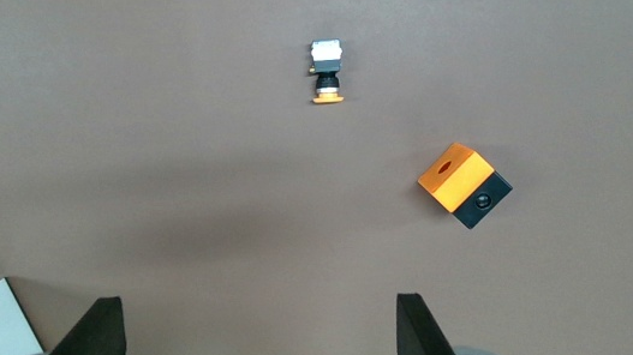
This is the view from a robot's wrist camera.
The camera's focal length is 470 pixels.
Which way, left or right, should the view swing so the shot moves off the button @ (324, 72) and onto the cube @ (464, 184)?
Answer:
right
Is it wrong to say that the cube @ (464, 184) sits left of the button @ (324, 72) from the camera's point of view?
Answer:
yes
Going from the bottom of the image toward the top, which do you get to later: the cube @ (464, 184) or the button @ (324, 72)?
Answer:
the button
